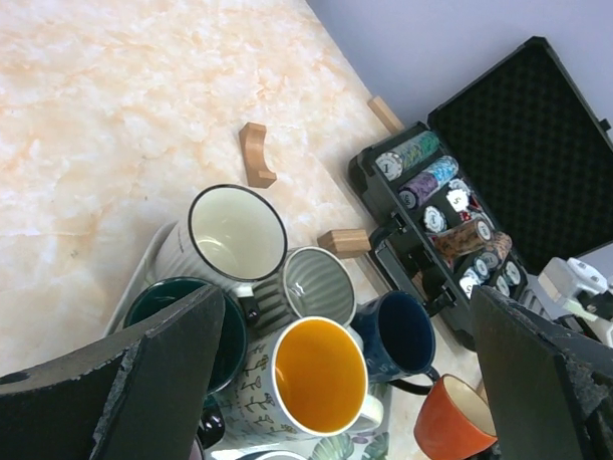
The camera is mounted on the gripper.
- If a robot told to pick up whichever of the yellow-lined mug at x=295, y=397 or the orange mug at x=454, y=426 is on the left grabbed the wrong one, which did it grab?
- the orange mug
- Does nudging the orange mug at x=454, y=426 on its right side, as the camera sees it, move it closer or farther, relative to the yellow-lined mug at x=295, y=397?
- closer
